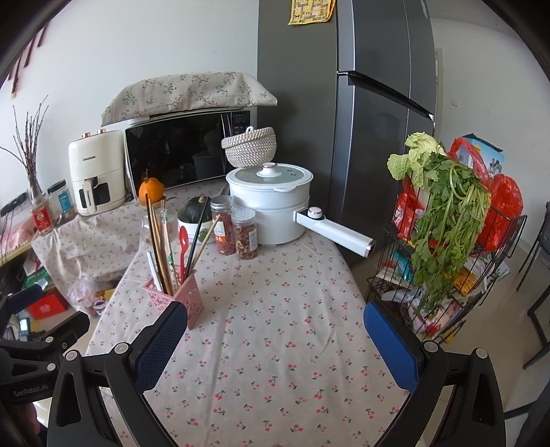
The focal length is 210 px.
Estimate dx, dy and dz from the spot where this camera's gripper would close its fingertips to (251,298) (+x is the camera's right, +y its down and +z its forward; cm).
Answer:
(-5.5, 8.1, 30.3)

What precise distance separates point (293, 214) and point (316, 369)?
0.362 meters

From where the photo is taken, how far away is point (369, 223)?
2.793 ft

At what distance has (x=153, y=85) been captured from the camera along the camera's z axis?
0.423 metres

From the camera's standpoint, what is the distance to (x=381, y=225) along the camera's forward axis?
0.936m

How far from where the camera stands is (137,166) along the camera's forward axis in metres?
0.543

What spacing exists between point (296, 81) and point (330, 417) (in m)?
0.968

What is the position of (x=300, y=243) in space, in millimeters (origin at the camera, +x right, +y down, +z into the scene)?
(65, 5, 591)

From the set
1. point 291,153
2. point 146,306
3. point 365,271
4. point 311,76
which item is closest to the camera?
point 146,306

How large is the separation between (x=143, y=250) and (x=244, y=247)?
32.2 cm

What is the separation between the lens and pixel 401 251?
1.512 feet

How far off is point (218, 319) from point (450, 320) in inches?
20.19

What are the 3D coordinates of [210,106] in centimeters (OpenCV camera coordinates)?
(-21.5, -44.2, 56.2)

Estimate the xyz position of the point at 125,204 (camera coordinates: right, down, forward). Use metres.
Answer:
(-0.562, -0.142, 0.634)

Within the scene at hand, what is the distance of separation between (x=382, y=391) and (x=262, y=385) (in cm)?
19.1

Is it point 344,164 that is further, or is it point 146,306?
point 344,164

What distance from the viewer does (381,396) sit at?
23.4 cm

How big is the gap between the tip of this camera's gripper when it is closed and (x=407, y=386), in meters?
0.090

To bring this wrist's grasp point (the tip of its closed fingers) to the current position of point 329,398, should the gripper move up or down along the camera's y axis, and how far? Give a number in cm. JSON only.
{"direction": "down", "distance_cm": 19.7}

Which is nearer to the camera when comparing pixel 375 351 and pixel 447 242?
pixel 447 242

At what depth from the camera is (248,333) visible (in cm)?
35.8

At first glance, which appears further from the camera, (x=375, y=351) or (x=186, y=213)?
(x=186, y=213)

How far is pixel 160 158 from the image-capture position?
22.77 inches

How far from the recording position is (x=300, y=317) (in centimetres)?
38.7

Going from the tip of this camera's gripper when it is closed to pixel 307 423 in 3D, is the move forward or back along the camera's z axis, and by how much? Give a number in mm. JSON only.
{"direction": "forward", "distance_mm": 84}

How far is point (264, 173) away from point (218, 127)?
0.285m

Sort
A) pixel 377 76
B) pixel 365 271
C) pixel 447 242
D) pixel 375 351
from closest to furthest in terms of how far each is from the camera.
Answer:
pixel 447 242 → pixel 375 351 → pixel 377 76 → pixel 365 271
